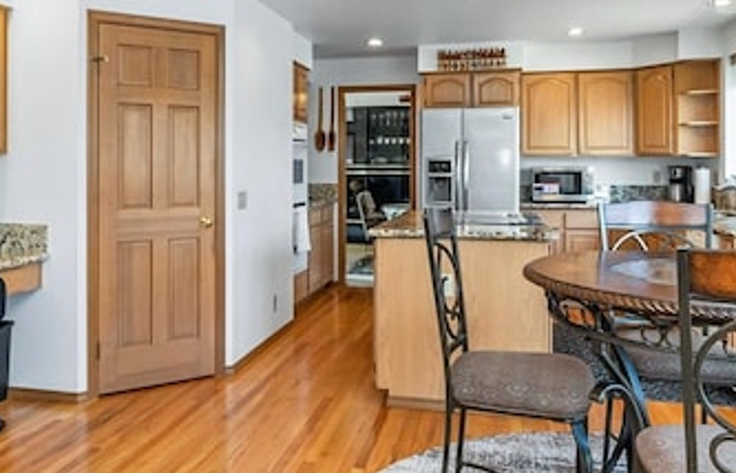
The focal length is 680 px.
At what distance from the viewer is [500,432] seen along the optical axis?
331cm

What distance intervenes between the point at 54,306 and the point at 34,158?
31.8 inches

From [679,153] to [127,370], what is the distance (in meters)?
4.60

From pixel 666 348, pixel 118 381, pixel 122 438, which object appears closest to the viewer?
pixel 666 348

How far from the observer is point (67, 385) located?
3632 millimetres

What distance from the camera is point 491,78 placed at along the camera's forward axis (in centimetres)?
608

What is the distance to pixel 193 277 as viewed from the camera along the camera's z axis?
399 cm

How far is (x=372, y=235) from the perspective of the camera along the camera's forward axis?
3629 mm

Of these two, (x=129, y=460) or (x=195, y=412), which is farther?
(x=195, y=412)

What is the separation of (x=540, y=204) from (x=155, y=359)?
3.69 meters

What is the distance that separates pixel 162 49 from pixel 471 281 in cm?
215

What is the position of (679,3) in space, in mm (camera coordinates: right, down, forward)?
(2133, -1616, 4739)

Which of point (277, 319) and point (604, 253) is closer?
point (604, 253)

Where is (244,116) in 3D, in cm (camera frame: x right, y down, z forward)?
(-79, -77, 422)

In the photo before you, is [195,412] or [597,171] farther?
[597,171]

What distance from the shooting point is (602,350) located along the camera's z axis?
2.09m

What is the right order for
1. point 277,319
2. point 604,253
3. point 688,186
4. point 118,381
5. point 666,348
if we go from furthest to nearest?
point 688,186 → point 277,319 → point 118,381 → point 604,253 → point 666,348

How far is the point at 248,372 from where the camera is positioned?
424cm

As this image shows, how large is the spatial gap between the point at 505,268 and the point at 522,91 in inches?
125

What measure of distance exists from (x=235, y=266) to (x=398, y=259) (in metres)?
1.13

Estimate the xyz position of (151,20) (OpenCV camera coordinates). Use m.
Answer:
(-1.23, -1.22, 3.70)

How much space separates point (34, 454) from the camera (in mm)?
2987

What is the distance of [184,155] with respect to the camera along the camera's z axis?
154 inches
